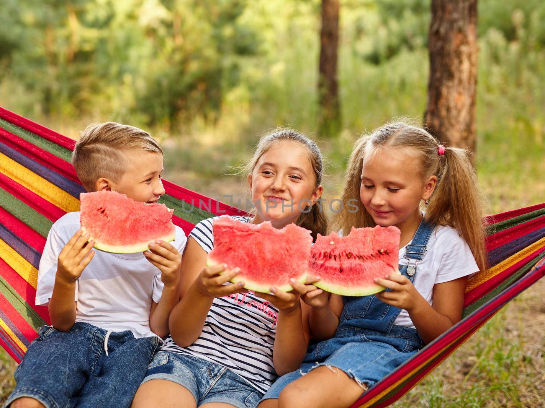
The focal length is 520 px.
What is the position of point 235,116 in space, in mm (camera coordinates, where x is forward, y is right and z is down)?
(11901, -845, -2024)

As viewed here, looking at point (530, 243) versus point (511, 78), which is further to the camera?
point (511, 78)

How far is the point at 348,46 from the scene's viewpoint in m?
14.4

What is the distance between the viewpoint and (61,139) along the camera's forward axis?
9.78 ft

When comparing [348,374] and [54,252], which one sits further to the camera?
[54,252]

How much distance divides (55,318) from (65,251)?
376 millimetres

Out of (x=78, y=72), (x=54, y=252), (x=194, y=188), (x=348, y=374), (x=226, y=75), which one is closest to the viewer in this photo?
(x=348, y=374)

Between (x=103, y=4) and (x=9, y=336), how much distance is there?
19.1 metres

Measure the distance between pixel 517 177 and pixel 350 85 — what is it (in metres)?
4.92

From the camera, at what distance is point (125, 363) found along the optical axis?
89.1 inches

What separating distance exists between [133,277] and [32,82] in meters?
17.1

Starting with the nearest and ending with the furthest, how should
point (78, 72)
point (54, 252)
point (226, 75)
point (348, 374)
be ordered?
point (348, 374) → point (54, 252) → point (226, 75) → point (78, 72)

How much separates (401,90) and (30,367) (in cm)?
915

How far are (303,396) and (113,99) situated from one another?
1771 cm

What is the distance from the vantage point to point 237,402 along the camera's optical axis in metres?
2.24

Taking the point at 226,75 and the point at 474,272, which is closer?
the point at 474,272

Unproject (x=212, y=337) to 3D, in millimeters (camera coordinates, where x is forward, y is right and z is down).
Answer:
(2480, -286, 638)

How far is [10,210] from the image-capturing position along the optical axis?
3.01 m

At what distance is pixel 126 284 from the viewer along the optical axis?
2.58 m

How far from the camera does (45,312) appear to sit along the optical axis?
269 centimetres

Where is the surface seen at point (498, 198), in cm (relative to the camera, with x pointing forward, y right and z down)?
(643, 280, -7)

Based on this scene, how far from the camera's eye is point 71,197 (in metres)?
2.99

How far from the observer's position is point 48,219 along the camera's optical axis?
294 centimetres
